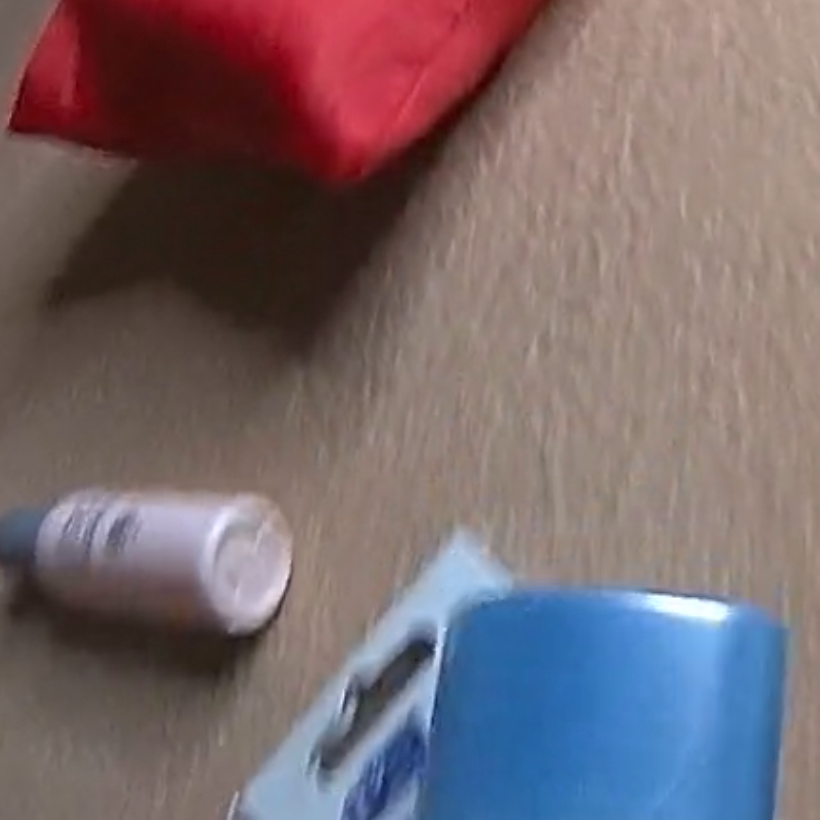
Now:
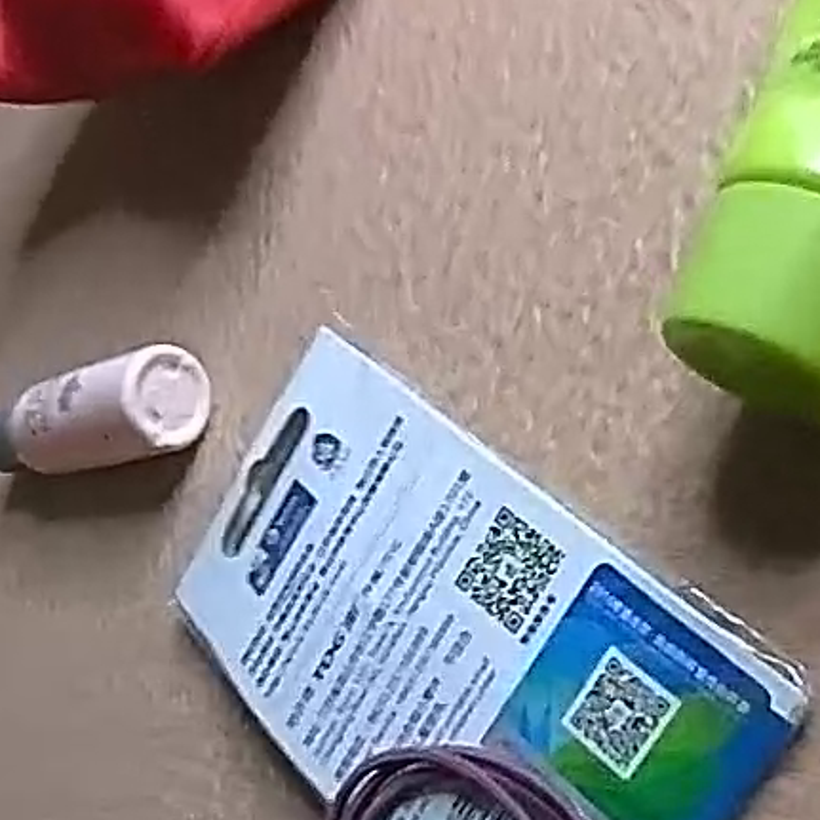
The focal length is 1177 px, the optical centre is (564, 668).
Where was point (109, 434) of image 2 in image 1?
[171, 593]
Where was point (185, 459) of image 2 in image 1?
[258, 637]
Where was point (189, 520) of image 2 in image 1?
[257, 710]
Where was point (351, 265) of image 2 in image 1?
[484, 456]
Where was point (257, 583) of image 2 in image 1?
out of view
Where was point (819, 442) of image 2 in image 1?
out of view
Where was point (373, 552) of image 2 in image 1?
out of view
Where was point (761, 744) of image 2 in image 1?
out of view
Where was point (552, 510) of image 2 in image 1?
out of view
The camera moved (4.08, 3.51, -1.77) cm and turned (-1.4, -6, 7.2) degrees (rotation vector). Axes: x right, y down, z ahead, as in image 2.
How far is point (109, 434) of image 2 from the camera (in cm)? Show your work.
Match in image 1: (171, 593)
Lens distortion: too large to triangulate
Depth by eye ≈ 20.9 cm
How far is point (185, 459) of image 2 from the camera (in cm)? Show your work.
Match in image 1: (258, 637)
Lens distortion: too large to triangulate
Depth by eye ≈ 21.8 cm
